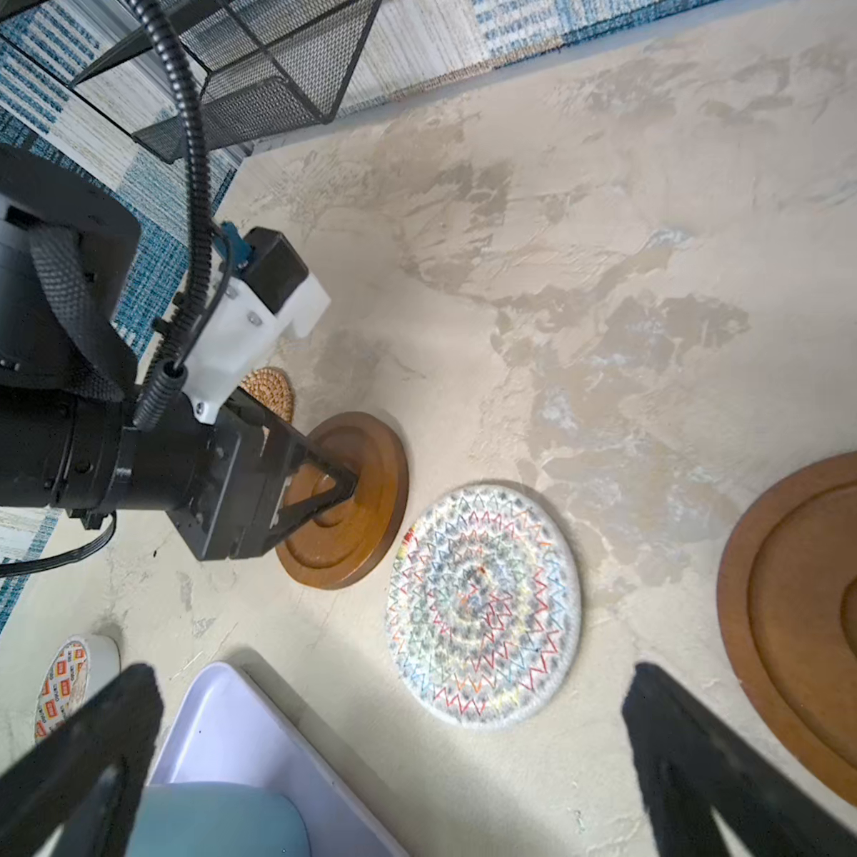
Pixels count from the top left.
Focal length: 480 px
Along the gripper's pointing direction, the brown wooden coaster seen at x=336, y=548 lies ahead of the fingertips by 0.18 m.
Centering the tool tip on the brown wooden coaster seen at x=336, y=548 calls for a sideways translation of 0.04 m left.
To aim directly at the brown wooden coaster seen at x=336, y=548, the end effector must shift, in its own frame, down.
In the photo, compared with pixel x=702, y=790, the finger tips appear higher.
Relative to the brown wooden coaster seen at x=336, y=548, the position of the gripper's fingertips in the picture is lower.
